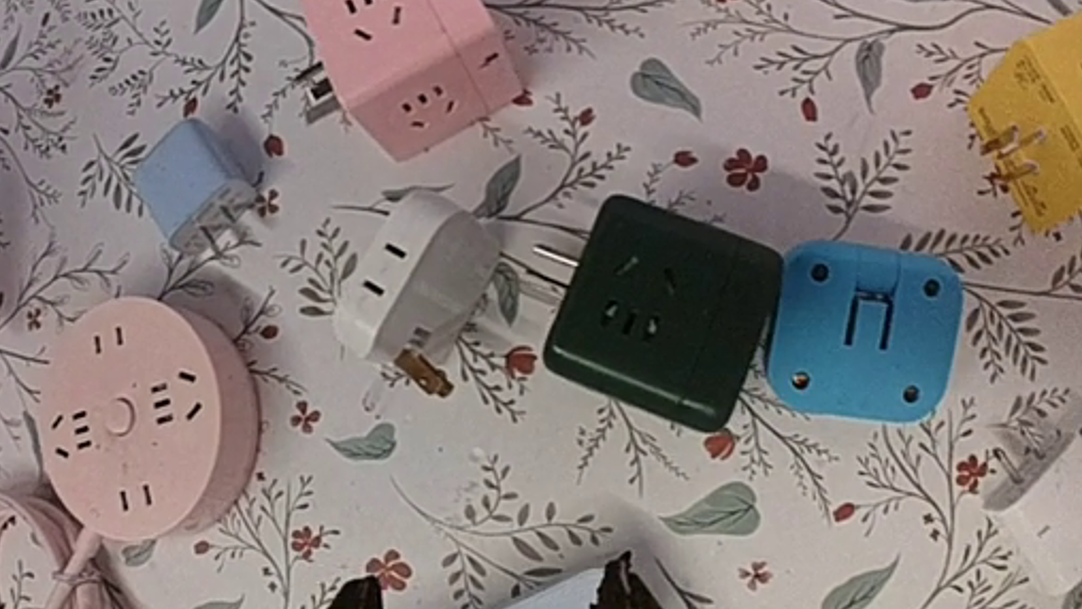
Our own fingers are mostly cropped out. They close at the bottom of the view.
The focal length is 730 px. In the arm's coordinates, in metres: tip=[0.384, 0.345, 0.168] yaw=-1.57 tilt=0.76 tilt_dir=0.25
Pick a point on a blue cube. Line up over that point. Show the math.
Blue cube: at (867, 331)
Where the gripper would land: (593, 510)
Gap right in the image ≈ 0.096 m
Gap up in the image ≈ 0.052 m
Image right, in the arm's axes = (cos(yaw), sin(yaw)) = (cos(-1.57), sin(-1.57)) = (0.001, -1.000)
Image up, in the arm's axes = (-sin(yaw), cos(yaw)) = (1.000, 0.001)
Move = gap right × image right + gap up × image up = 0.096 × (0.001, -1.000) + 0.052 × (1.000, 0.001) = (0.052, -0.096) m
New position = tip + move = (0.384, 0.345) + (0.052, -0.096) = (0.436, 0.249) m
Distance to move = √(0.052² + (-0.096)²) = 0.109 m
Lined up before the move (within 0.02 m)? 0.109 ≥ 0.02, so no
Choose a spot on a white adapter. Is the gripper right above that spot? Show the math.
White adapter: at (416, 277)
Where the gripper would land: (593, 510)
Gap right in the image ≈ -0.043 m
Gap up in the image ≈ 0.073 m
Image right, in the arm's axes = (cos(yaw), sin(yaw)) = (cos(-1.57), sin(-1.57)) = (0.001, -1.000)
Image up, in the arm's axes = (-sin(yaw), cos(yaw)) = (1.000, 0.001)
Move = gap right × image right + gap up × image up = -0.043 × (0.001, -1.000) + 0.073 × (1.000, 0.001) = (0.073, 0.043) m
New position = tip + move = (0.384, 0.345) + (0.073, 0.043) = (0.457, 0.388) m
Distance to move = √(0.073² + 0.043²) = 0.085 m
Lined up (within 0.02 m)? 0.085 ≥ 0.02, so no
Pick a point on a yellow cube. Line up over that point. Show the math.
Yellow cube: at (1074, 113)
Where the gripper would land: (593, 510)
Gap right in the image ≈ 0.173 m
Gap up in the image ≈ 0.108 m
Image right, in the arm's axes = (cos(yaw), sin(yaw)) = (cos(-1.57), sin(-1.57)) = (0.001, -1.000)
Image up, in the arm's axes = (-sin(yaw), cos(yaw)) = (1.000, 0.001)
Move = gap right × image right + gap up × image up = 0.173 × (0.001, -1.000) + 0.108 × (1.000, 0.001) = (0.108, -0.173) m
New position = tip + move = (0.384, 0.345) + (0.108, -0.173) = (0.492, 0.172) m
Distance to move = √(0.108² + (-0.173)²) = 0.204 m
Lined up before the move (within 0.02 m)? 0.204 ≥ 0.02, so no
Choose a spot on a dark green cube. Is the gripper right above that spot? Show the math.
Dark green cube: at (676, 307)
Where the gripper would land: (593, 510)
Gap right in the image ≈ 0.031 m
Gap up in the image ≈ 0.060 m
Image right, in the arm's axes = (cos(yaw), sin(yaw)) = (cos(-1.57), sin(-1.57)) = (0.001, -1.000)
Image up, in the arm's axes = (-sin(yaw), cos(yaw)) = (1.000, 0.001)
Move = gap right × image right + gap up × image up = 0.031 × (0.001, -1.000) + 0.060 × (1.000, 0.001) = (0.060, -0.031) m
New position = tip + move = (0.384, 0.345) + (0.060, -0.031) = (0.444, 0.314) m
Distance to move = √(0.060² + (-0.031)²) = 0.068 m
Lined up (within 0.02 m)? 0.068 ≥ 0.02, so no
